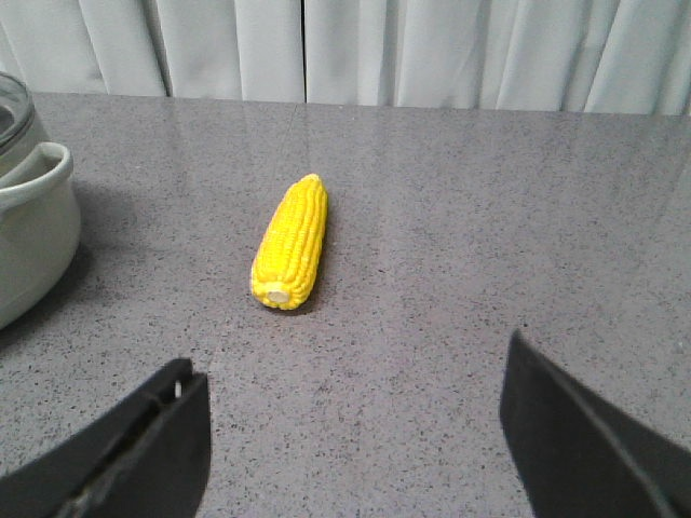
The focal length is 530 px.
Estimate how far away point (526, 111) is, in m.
0.739
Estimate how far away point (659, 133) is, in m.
0.690
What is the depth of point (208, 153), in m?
0.633
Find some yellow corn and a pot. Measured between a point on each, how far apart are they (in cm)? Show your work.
Yellow corn: pixel (286, 261), depth: about 40.7 cm
Pot: pixel (39, 209), depth: about 38.7 cm
Difference in the image plane: about 18.0 cm
Depth difference = 40.7 - 38.7 = 2.0 cm
Distance = sqrt(difference in the image plane^2 + depth difference^2) = sqrt(18.0^2 + 2.0^2) = 18.1 cm
